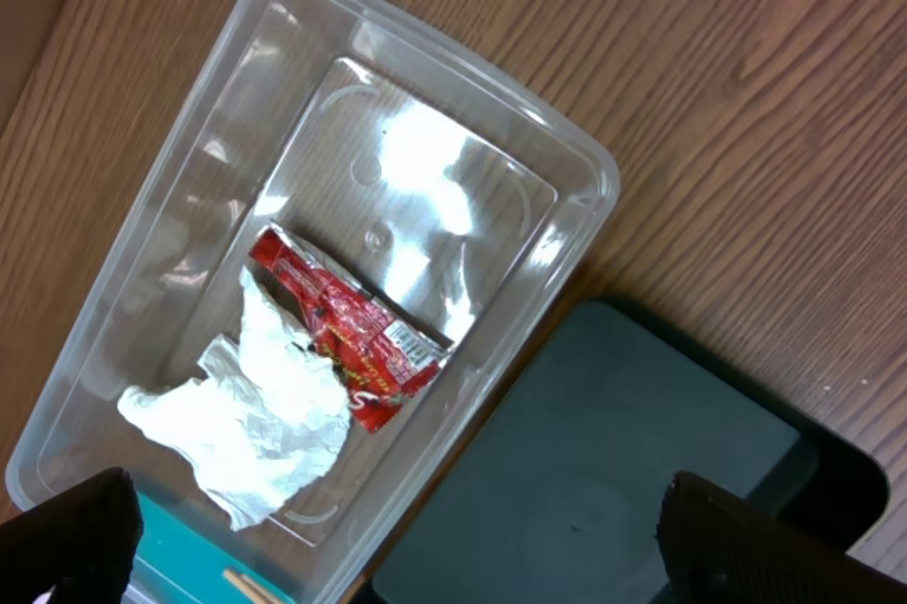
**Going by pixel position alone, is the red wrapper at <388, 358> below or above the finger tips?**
above

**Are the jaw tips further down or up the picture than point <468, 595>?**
up

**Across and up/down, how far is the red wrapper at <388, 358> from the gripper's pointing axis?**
left: 6 mm, down: 95 mm

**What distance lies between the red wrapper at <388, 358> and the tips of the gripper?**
about 230 mm

